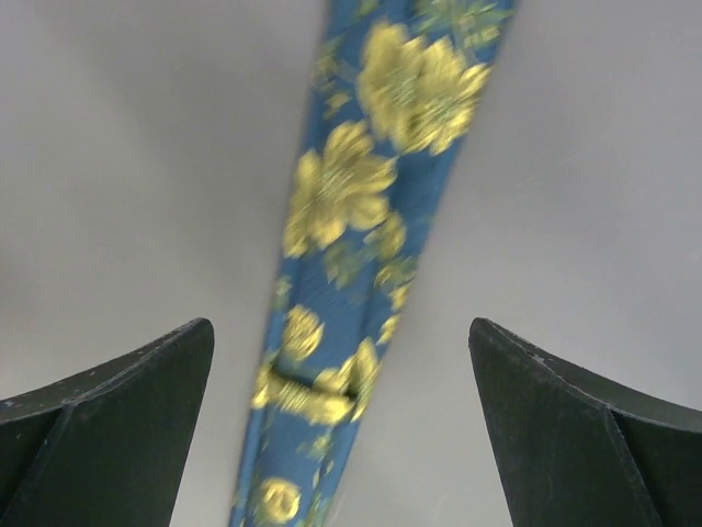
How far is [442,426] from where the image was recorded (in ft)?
0.701

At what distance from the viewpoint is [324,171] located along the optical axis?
0.171 metres

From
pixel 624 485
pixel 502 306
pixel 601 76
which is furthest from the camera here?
pixel 502 306

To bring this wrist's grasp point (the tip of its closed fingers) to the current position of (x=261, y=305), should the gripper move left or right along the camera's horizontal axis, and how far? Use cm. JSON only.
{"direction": "left", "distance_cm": 3.8}

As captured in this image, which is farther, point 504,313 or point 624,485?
point 504,313

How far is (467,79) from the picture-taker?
16.1cm

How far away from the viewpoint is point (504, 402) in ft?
0.382

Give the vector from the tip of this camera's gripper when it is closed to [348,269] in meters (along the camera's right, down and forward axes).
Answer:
(0.003, -0.019, 0.031)

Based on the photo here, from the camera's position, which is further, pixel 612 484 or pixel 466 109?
pixel 466 109

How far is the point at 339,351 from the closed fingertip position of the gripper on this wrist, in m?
0.045

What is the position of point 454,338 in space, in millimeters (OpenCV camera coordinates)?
(48, 33, 198)

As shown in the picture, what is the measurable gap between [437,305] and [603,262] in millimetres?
74

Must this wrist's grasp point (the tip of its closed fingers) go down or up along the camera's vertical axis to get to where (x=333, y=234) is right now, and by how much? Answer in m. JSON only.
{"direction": "up", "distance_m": 0.033}

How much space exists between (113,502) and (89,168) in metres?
0.149

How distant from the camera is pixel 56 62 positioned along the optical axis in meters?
0.172

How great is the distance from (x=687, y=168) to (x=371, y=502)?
0.216m

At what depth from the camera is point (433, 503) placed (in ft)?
0.750

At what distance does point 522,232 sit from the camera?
0.182m

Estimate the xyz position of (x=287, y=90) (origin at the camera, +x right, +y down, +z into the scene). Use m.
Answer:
(-0.025, -0.070, 0.170)

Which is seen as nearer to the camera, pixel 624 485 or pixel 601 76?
pixel 624 485

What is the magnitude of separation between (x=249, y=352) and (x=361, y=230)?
8.4 centimetres

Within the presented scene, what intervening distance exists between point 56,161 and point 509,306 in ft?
0.685

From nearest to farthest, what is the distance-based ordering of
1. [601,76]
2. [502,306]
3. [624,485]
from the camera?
1. [624,485]
2. [601,76]
3. [502,306]

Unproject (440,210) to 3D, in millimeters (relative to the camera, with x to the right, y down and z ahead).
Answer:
(38, -24, 181)

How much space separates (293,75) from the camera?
16.8 cm

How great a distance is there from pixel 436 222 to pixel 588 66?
0.267ft

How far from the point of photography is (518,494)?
10.7 centimetres
